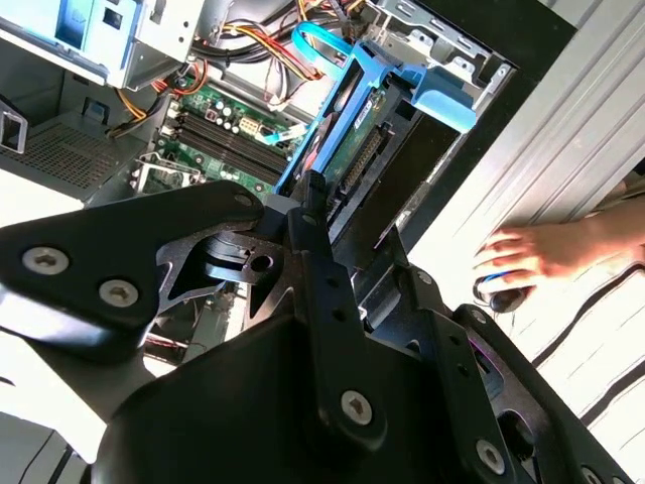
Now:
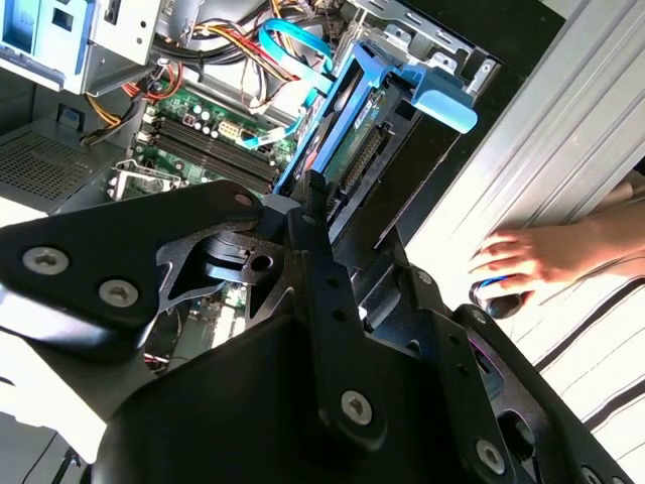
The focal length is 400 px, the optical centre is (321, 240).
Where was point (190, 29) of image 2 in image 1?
[219, 29]
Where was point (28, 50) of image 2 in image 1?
[78, 46]
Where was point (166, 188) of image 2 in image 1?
[186, 181]
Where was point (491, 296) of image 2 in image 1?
[494, 290]
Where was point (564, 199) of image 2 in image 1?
[566, 198]
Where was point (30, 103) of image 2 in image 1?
[58, 96]
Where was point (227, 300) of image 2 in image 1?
[239, 291]
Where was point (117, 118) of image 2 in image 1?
[143, 112]
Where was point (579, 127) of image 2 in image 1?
[582, 130]
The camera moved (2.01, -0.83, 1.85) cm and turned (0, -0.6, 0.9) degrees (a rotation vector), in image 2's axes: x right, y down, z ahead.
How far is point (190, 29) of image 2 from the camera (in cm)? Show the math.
In image 1: (219, 29)
Lens distortion: small
Without the rotation = (219, 29) rotated by (0, 0.6, -0.9) degrees = (220, 31)
Shift in x = 220 - 190 = 30 px
Pixels from centre = 220 - 321 = -101 px
Depth = (focal length * move right - pixels from centre * move ahead) / shift = (400 * 2.01 - (-101) * 1.85) / 30 = (804 - (-186.85)) / 30 = 990.85 / 30 = 33.0 cm
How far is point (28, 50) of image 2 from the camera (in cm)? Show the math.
In image 1: (78, 46)
Lens distortion: small
Without the rotation = (78, 46) rotated by (0, 0.6, -0.9) degrees = (81, 51)
Shift in x = 81 - 28 = 53 px
Pixels from centre = 81 - 321 = -240 px
Depth = (focal length * move right - pixels from centre * move ahead) / shift = (400 * 2.01 - (-240) * 1.85) / 53 = (804 - (-444)) / 53 = 1248 / 53 = 23.5 cm
